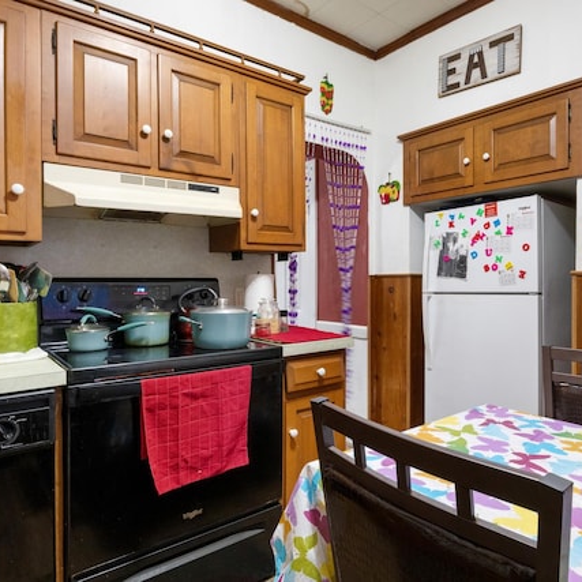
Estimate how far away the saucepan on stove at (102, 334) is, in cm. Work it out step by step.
Edge pixels: (72, 326), (145, 326)
Actual span ≈ 26.5 cm
Apparent span = 145 - 72 = 73 px
Focal length ≈ 450 px
Distance from the camera = focal length × actual span / apparent span = 450 × 26.5 / 73 = 163.4 cm
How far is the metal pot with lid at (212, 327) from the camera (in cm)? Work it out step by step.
Edge pixels: (180, 317), (252, 317)
Actual span ≈ 29.3 cm
Apparent span = 252 - 180 = 72 px
Distance from the camera = focal length × actual span / apparent span = 450 × 29.3 / 72 = 183.1 cm
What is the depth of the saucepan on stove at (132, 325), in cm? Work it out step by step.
Edge pixels: (82, 314), (163, 309)
Actual span ≈ 32.8 cm
Apparent span = √((163 - 82)² + (314 - 309)²) = 81 px
Distance from the camera = focal length × actual span / apparent span = 450 × 32.8 / 81 = 182.2 cm
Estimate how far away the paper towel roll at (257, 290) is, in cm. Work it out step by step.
Edge pixels: (255, 274), (255, 312)
Actual span ≈ 20.5 cm
Apparent span = 312 - 274 = 38 px
Distance from the camera = focal length × actual span / apparent span = 450 × 20.5 / 38 = 242.8 cm
